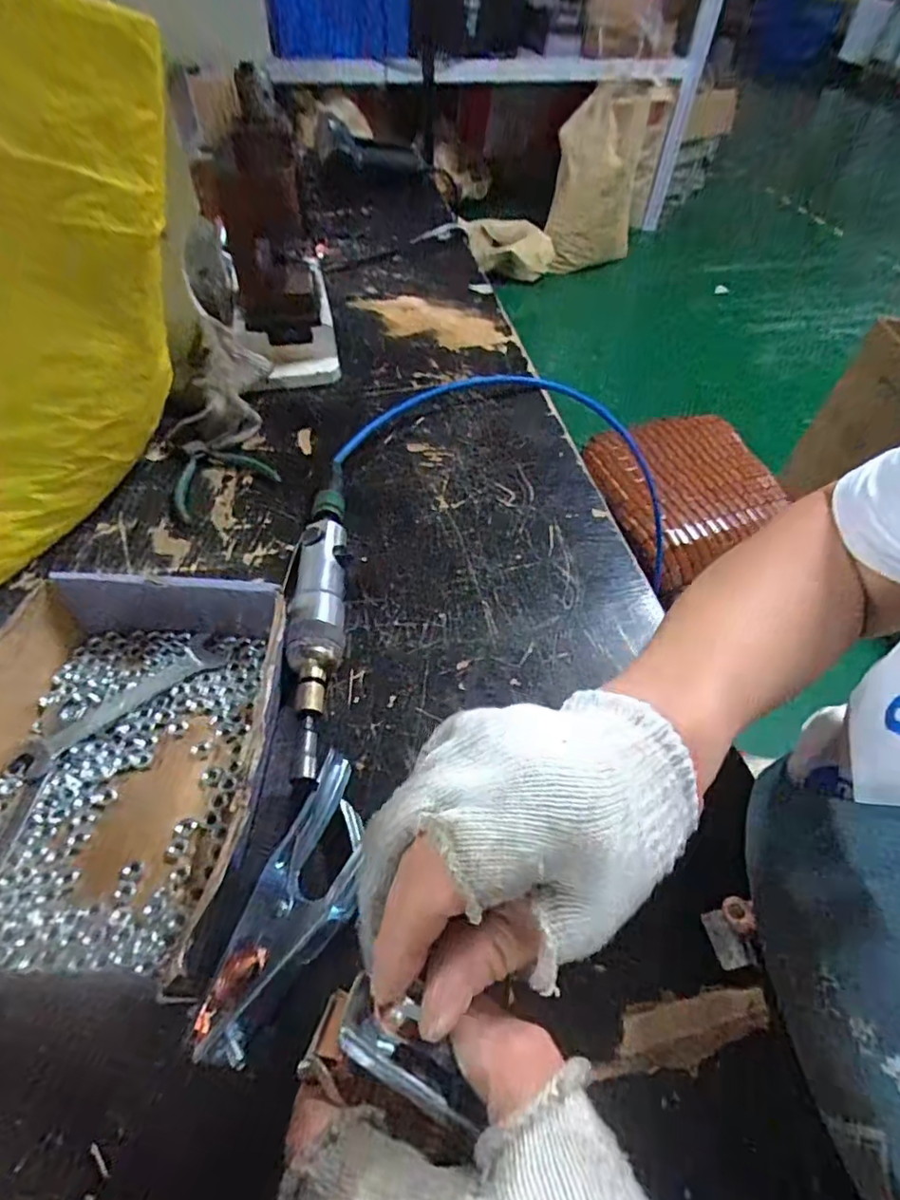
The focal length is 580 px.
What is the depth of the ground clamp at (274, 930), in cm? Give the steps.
Edge pixels: (347, 759), (195, 1064)
Physical size parallel to the image plane ≈ 19.8 cm
Apparent size = √((347 − 195)² + (1064 − 759)²) = 341 px
Distance = focal length × physical size / apparent size = 580 × 19.8 / 341 = 33.7 cm
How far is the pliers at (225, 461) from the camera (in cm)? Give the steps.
Edge pixels: (175, 516), (275, 469)
Physical size parallel to the image plane ≈ 10.9 cm
Apparent size = √((275 − 175)² + (516 − 469)²) = 110 px
Distance = focal length × physical size / apparent size = 580 × 10.9 / 110 = 57.5 cm
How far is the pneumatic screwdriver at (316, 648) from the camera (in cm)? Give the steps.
Edge pixels: (316, 498), (314, 780)
Physical size parallel to the image plane ≈ 22.1 cm
Apparent size = √((316 − 314)² + (780 − 498)²) = 282 px
Distance = focal length × physical size / apparent size = 580 × 22.1 / 282 = 45.5 cm
